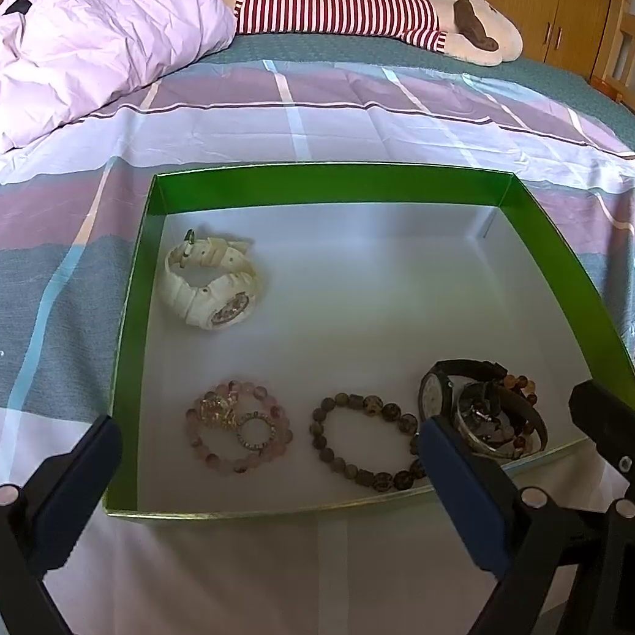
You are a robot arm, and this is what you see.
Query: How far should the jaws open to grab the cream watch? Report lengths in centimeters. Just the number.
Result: 6.0
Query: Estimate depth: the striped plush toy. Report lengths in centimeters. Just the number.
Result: 69.1
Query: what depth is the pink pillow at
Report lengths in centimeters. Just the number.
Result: 41.0
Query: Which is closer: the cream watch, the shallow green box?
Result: shallow green box
